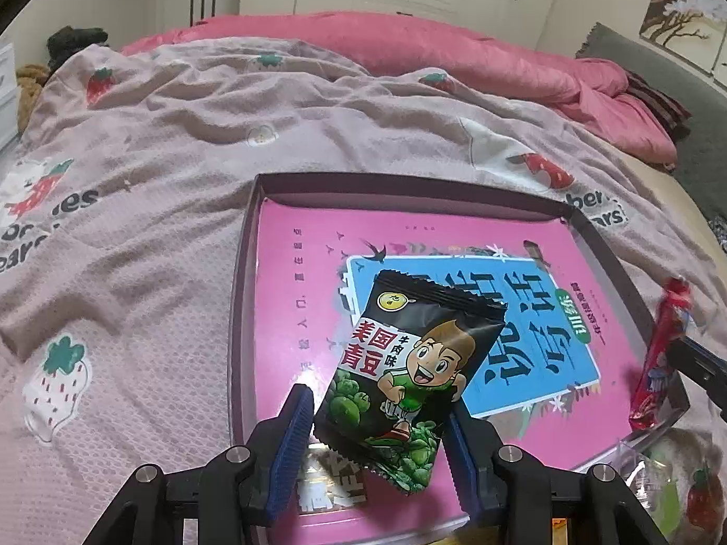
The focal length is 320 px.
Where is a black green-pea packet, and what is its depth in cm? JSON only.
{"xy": [420, 339], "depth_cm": 9.7}
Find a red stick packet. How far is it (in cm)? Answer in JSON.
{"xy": [641, 414], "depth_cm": 16.5}
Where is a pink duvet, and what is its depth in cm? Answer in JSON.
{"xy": [586, 91], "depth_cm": 68.4}
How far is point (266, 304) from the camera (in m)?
0.171
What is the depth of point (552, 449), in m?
0.154
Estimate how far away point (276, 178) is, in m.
0.202
